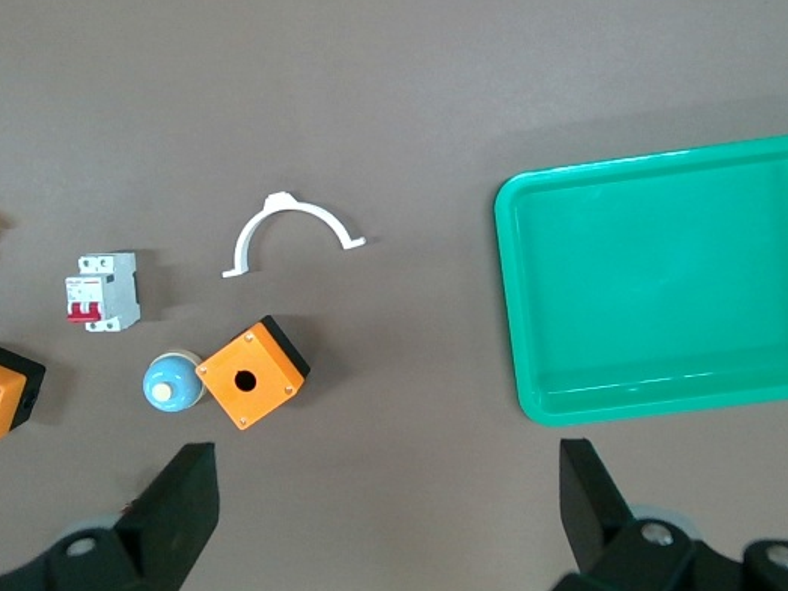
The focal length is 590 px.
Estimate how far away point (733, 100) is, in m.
0.573
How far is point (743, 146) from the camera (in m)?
0.560
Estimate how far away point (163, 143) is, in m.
0.606
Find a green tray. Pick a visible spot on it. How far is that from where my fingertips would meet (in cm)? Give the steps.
Where the fingertips would meet: at (388, 451), depth ≈ 16.4 cm
Green tray: at (675, 278), depth ≈ 60.0 cm
Forward = object depth - fingertip depth = 60.0 - 16.4 = 43.6 cm
Right of the fingertips ≈ 26.8 cm
Down from the fingertips ≈ -1.9 cm
Distance = √(forward² + right² + down²) = √(43.6² + 26.8² + (-1.9)²) = 51.2 cm
